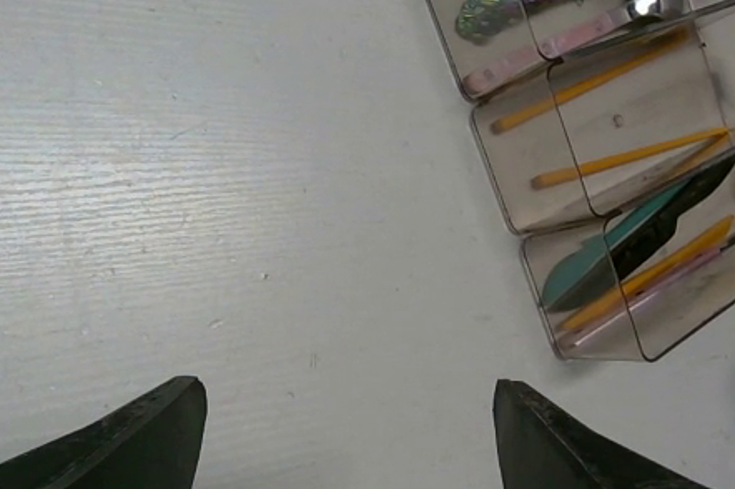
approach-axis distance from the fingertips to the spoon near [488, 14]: 23.5 cm
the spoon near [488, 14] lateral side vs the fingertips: Right
